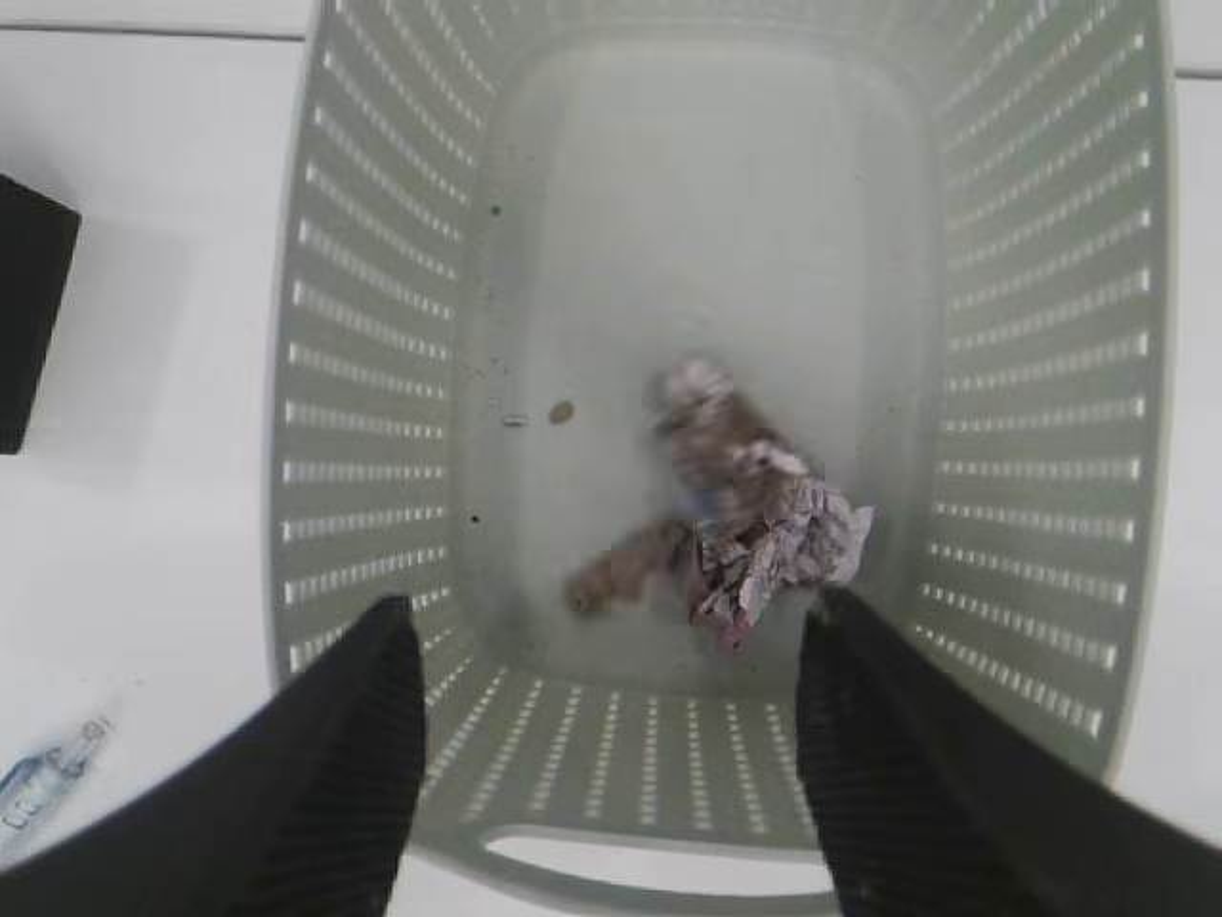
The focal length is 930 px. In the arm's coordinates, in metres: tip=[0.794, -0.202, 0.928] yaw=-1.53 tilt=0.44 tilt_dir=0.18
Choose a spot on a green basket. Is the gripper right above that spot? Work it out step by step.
Green basket: pixel (384, 383)
Where the gripper would land: (627, 520)
Offset right in the image ≈ -0.056 m
Offset up in the image ≈ 0.035 m
Image right, in the arm's axes = (cos(yaw), sin(yaw)) = (cos(-1.53), sin(-1.53)) = (0.041, -0.999)
Image up, in the arm's axes = (-sin(yaw), cos(yaw)) = (0.999, 0.041)
Move = offset right * image right + offset up * image up = -0.056 * (0.041, -0.999) + 0.035 * (0.999, 0.041) = (0.033, 0.057) m
New position = tip + move = (0.794, -0.202) + (0.033, 0.057) = (0.827, -0.145) m
Length of the move = sqrt(0.033^2 + 0.057^2) = 0.066 m
Lined up (within 0.02 m)? 0.066 >= 0.02, so no
